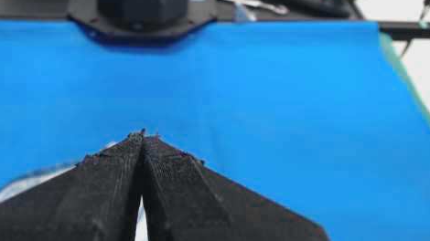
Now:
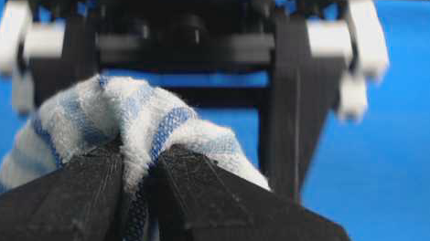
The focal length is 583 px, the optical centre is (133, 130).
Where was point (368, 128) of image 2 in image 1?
[319, 110]
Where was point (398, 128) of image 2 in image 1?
[345, 109]
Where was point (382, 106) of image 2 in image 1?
[331, 95]
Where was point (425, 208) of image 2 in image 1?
on the gripper
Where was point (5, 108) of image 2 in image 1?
[10, 104]
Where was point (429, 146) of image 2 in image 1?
[372, 121]
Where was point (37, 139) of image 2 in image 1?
moved
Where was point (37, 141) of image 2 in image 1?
moved
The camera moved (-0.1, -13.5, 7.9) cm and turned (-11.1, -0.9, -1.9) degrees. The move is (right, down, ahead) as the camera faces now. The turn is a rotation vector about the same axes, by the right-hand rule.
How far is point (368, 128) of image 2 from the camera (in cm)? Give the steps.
In image 1: (319, 110)
Lens distortion: small
Without the rotation = (319, 110) rotated by (11.1, 0.9, 1.9) degrees = (336, 1)
Parallax in y = 1 - 128 = -127 px
Pixels from centre = 1 - 130 = -129 px
Depth = (focal length * move down - pixels from centre * move ahead) / parallax = (583 * (-13.5) - (-129) * 7.9) / (-127) = (-7870.5 - (-1019.1)) / (-127) = -6851.4 / (-127) = 53.9 cm
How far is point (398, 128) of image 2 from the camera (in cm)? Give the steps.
In image 1: (345, 109)
Lens distortion: small
Without the rotation = (345, 109) rotated by (11.1, 0.9, 1.9) degrees = (363, 1)
Parallax in y = 1 - 128 = -127 px
Pixels from centre = 1 - 130 = -129 px
Depth = (focal length * move down - pixels from centre * move ahead) / parallax = (583 * (-13.5) - (-129) * 7.9) / (-127) = (-7870.5 - (-1019.1)) / (-127) = -6851.4 / (-127) = 53.9 cm
